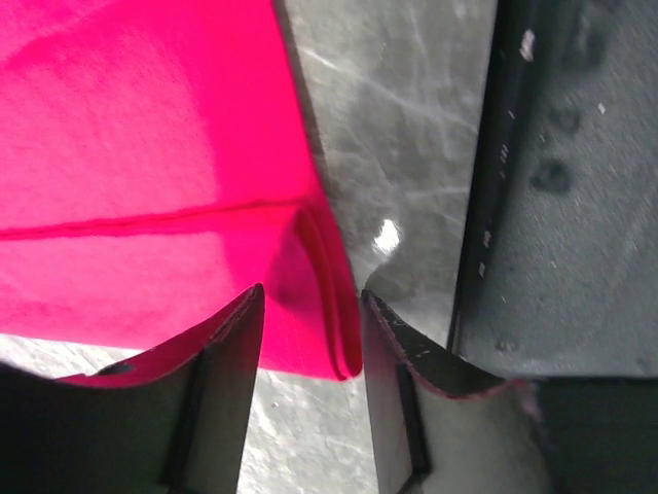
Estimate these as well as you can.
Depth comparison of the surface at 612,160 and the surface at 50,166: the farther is the surface at 50,166.
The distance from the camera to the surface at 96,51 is 5.4 in.
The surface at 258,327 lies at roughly 5.2 in from the camera.
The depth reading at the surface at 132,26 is 4.9 in.
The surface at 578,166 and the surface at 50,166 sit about 8.0 in from each other.
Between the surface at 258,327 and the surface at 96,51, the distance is 4.3 in.
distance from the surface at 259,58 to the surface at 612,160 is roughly 3.8 in
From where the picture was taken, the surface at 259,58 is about 4.6 in away.
